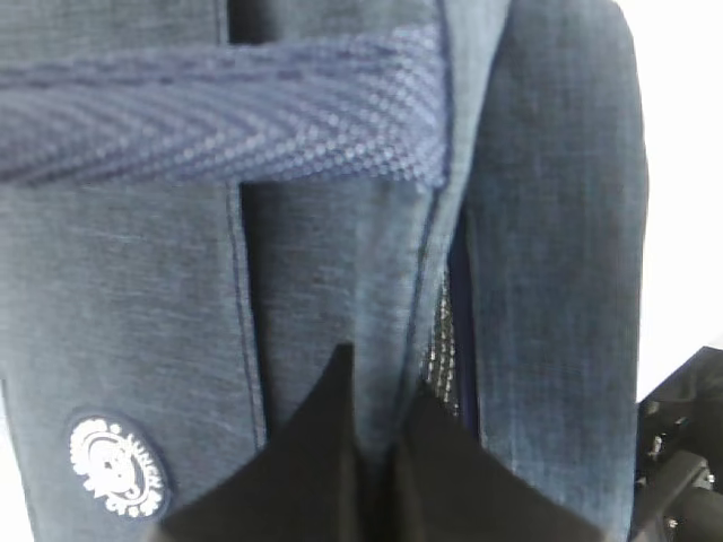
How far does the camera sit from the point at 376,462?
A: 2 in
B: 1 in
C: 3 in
C: 3 in
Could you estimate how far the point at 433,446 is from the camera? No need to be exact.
3 in
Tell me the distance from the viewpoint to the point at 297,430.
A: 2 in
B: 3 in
B: 3 in
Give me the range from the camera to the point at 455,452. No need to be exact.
3 in
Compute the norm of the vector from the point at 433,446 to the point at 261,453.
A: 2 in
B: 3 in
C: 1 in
C: 1 in
